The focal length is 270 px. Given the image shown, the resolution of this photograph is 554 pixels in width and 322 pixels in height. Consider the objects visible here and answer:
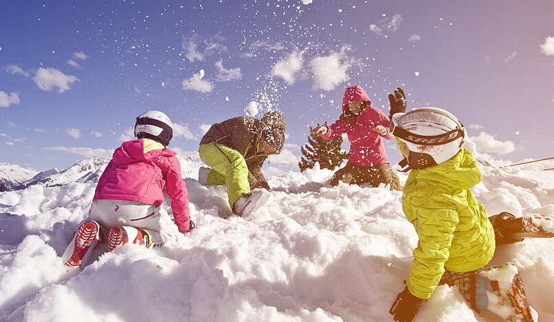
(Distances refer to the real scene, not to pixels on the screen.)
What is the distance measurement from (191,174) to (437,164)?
18.2 ft

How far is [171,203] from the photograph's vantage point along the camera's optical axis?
2716 mm

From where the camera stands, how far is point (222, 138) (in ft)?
14.6

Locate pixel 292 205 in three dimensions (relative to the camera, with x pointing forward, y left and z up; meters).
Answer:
(3.72, -0.21, -0.61)

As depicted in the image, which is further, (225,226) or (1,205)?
(1,205)

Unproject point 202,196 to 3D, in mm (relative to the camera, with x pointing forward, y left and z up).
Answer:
(4192, 1185, -555)

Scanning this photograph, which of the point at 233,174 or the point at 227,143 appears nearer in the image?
the point at 233,174

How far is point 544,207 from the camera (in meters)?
2.93

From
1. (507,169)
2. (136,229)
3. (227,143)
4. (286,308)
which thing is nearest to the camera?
(286,308)

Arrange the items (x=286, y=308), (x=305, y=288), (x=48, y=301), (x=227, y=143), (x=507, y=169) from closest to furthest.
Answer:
(x=48, y=301)
(x=286, y=308)
(x=305, y=288)
(x=227, y=143)
(x=507, y=169)

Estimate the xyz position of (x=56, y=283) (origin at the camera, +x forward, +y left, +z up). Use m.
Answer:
(1.64, 1.38, -0.76)

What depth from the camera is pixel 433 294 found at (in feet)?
5.58

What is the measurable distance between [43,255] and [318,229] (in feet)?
6.88

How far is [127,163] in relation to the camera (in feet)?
8.37

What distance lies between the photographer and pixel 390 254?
7.22ft

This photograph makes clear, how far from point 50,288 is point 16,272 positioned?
513mm

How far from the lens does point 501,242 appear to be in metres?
2.13

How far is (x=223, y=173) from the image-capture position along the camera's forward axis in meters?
4.11

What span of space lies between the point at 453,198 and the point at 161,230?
2.30 metres

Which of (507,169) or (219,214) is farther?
(507,169)

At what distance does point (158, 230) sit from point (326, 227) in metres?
1.60

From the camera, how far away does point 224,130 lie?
4534 mm

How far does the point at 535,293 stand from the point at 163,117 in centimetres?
341
